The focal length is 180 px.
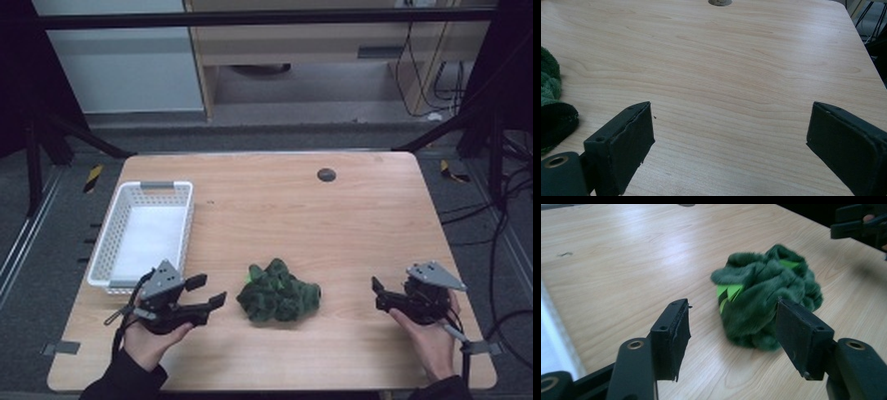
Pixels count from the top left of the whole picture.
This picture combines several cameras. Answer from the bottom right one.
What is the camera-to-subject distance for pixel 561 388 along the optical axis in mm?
50

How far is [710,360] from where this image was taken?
0.622 feet

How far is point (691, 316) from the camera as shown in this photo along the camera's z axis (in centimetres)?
22.5

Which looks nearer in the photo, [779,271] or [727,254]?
[779,271]

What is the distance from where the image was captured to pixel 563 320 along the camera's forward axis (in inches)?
7.86

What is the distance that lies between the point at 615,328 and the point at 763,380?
0.172 meters

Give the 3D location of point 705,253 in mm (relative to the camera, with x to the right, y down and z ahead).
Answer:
(-16, -86, 318)

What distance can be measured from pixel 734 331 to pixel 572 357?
0.161 m

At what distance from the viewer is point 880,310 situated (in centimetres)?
27.4

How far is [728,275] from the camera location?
194mm

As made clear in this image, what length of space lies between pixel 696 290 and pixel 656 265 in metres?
0.082

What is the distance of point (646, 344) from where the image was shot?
0.218ft

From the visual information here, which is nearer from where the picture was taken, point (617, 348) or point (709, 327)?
point (617, 348)

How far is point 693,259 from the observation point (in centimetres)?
30.2

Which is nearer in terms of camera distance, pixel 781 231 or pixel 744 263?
pixel 744 263

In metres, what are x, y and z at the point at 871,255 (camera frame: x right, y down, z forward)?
(0.349, -0.103, 0.389)

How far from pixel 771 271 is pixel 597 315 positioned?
203mm
